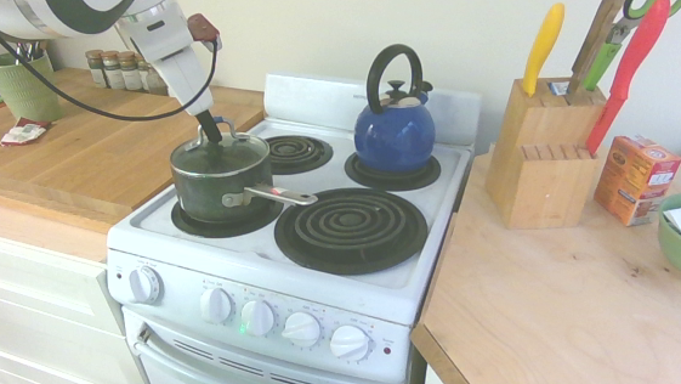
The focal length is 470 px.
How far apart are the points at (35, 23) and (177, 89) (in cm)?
15.2
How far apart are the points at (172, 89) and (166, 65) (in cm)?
2.9
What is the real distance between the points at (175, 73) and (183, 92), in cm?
2.5
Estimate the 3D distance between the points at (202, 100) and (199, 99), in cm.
0.3
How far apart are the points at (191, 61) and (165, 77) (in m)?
0.036
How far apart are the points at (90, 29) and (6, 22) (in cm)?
9.5
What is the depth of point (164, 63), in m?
0.566
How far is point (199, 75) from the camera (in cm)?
58.3
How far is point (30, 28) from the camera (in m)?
0.504
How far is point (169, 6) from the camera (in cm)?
58.0
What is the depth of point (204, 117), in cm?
69.3
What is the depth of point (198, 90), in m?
0.591
